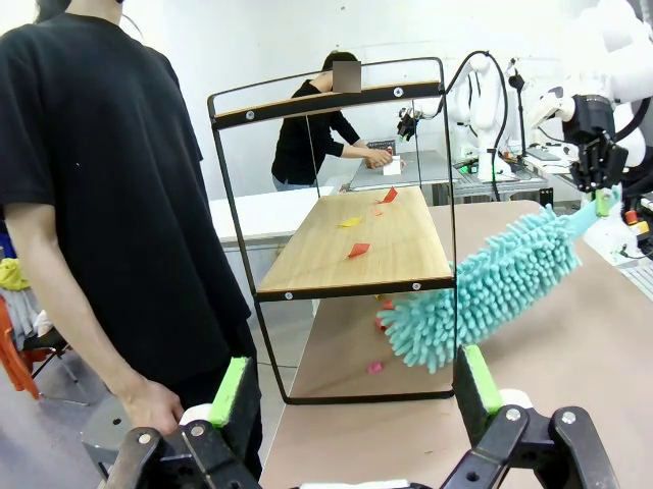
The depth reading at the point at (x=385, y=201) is 61.5 cm.
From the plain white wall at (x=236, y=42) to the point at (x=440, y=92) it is 303.2 cm.
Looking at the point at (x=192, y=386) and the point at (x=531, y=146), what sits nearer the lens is the point at (x=192, y=386).
